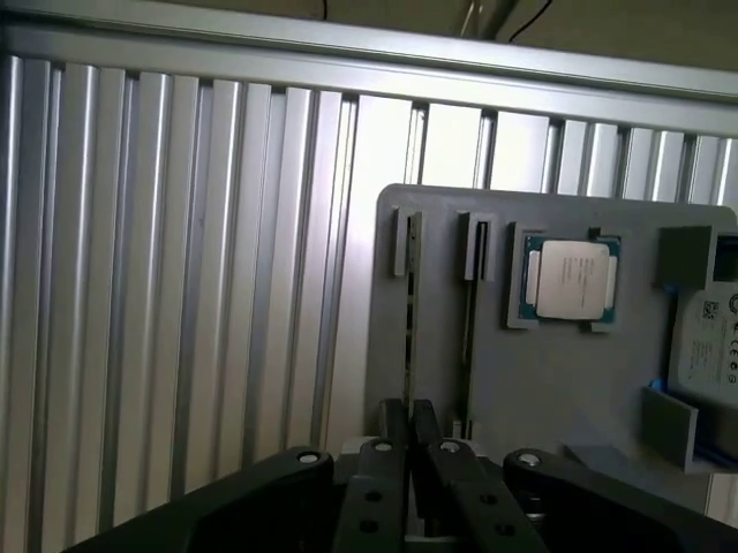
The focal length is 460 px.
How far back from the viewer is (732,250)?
0.720 ft

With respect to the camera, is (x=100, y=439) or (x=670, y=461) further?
(x=100, y=439)

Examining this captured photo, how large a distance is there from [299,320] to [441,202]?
0.342 feet

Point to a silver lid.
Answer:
(574, 279)

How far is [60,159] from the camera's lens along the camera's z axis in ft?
0.813

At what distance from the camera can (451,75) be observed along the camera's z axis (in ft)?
0.841

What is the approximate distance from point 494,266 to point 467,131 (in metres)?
0.078

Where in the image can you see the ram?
(409, 345)

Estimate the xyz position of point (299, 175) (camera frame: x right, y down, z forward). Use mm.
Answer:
(-39, -60, 255)

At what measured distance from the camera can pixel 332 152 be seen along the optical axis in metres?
0.255

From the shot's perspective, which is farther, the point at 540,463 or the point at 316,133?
the point at 316,133

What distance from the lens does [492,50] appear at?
253 millimetres

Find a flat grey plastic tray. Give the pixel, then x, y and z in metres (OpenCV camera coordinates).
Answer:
(543, 380), at (0.100, 0.057, 0.259)

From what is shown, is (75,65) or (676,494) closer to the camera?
(75,65)

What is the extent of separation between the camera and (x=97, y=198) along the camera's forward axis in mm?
250

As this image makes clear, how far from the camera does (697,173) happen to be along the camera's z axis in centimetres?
26.5

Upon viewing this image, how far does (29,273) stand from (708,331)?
1.195 feet

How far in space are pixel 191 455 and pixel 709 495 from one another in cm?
31.5

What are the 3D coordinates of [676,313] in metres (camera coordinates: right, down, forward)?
(0.177, 0.018, 0.258)

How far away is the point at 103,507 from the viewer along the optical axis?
26.1cm
